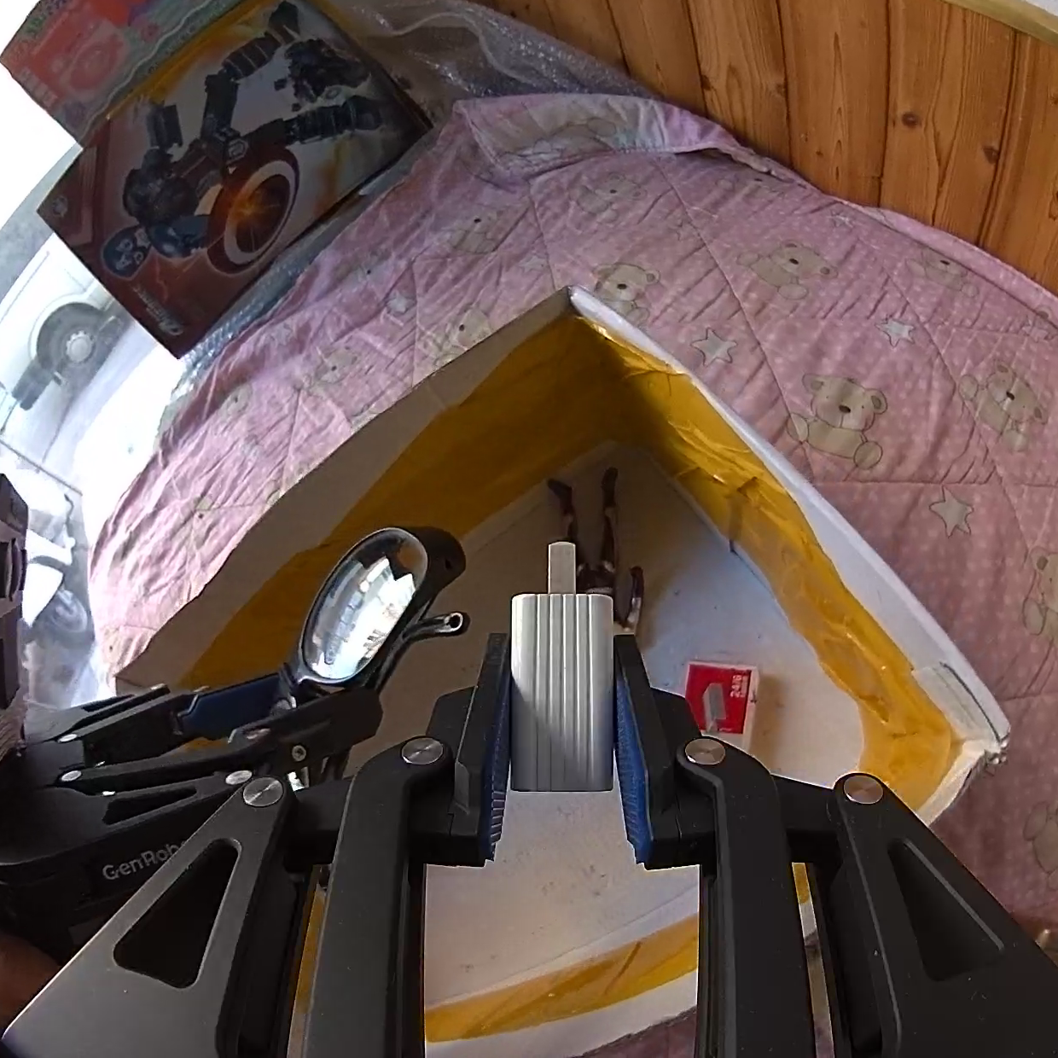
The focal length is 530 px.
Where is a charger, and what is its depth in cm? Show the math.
Location: (560, 628)
Opposite edges: (511, 666), (613, 666)
Size in the image = 613 - 511 = 102 px
True size ≈ 2.1 cm
Depth = focal length · true size / size in the image = 530 · 2.1 / 102 = 10.9 cm
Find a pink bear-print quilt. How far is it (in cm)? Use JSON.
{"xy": [659, 223], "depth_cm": 37.4}
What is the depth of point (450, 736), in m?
0.09
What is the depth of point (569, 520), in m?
0.28
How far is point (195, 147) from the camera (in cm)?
39.1
